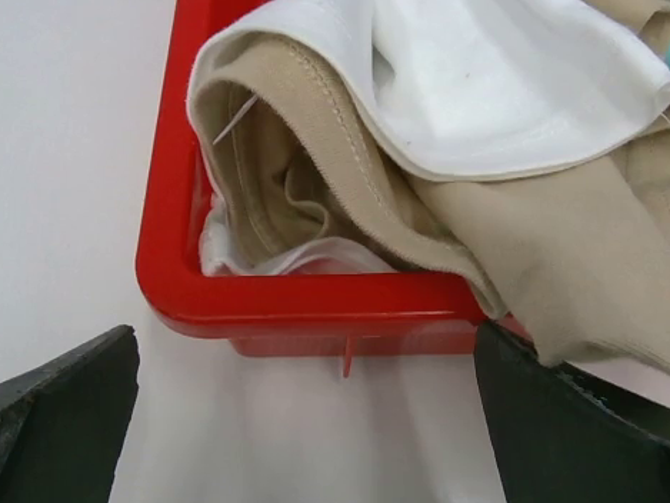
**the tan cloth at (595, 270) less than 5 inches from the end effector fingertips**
Yes

